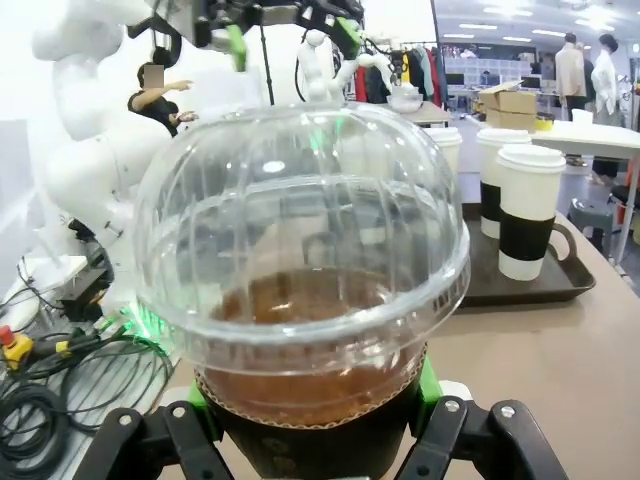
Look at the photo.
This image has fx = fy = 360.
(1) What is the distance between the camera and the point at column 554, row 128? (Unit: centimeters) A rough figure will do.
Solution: 149 cm.
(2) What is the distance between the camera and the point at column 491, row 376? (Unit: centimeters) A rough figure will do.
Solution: 31 cm.
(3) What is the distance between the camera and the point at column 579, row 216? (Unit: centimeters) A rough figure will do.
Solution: 174 cm.
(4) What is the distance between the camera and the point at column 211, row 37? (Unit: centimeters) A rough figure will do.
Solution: 23 cm.
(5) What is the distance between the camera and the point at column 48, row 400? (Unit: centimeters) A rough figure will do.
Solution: 46 cm.
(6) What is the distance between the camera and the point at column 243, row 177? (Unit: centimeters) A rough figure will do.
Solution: 8 cm.
